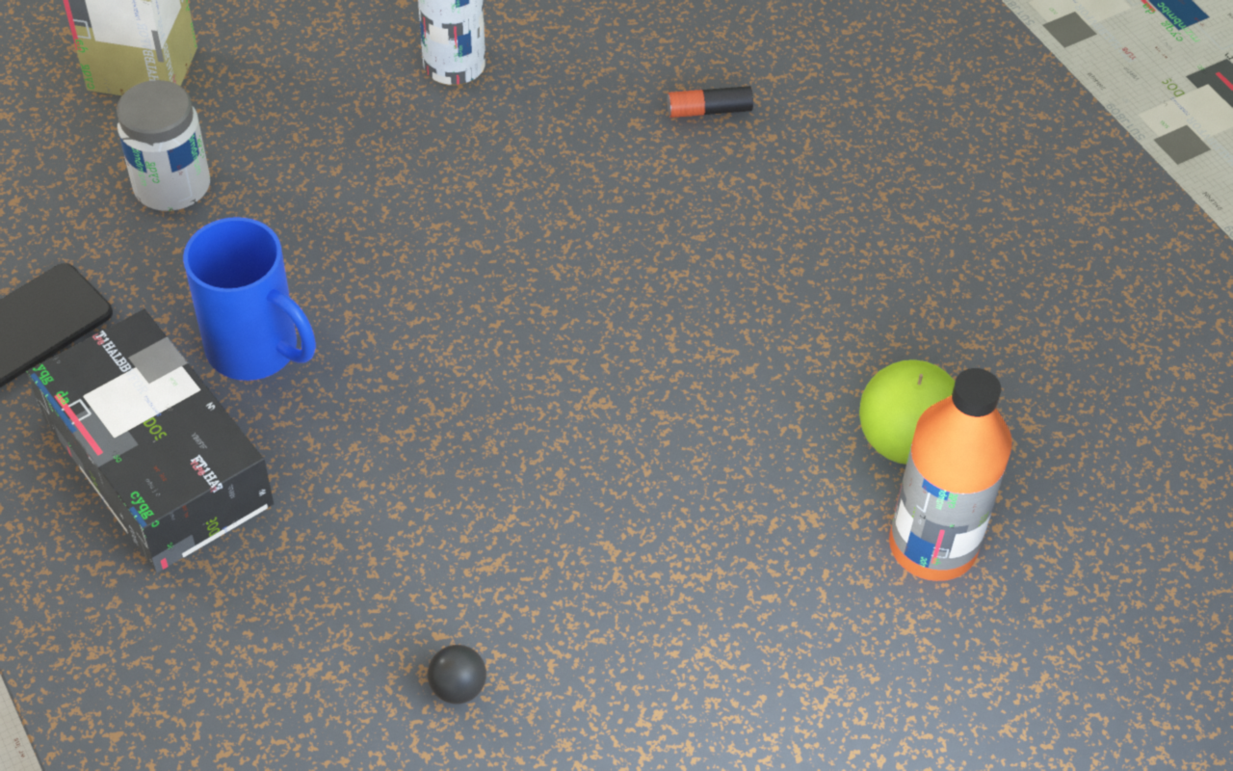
Q1. Let's figure out how wide the box located at (151, 438) is.
A1. 0.11 m

Q2. What does the bottle located at (952, 480) measure across?
A2. 0.06 m

Q3. Width of the ball located at (457, 674) please.
A3. 0.04 m

Q4. how far the ball located at (457, 674) from the box located at (151, 438)
A4. 0.28 m

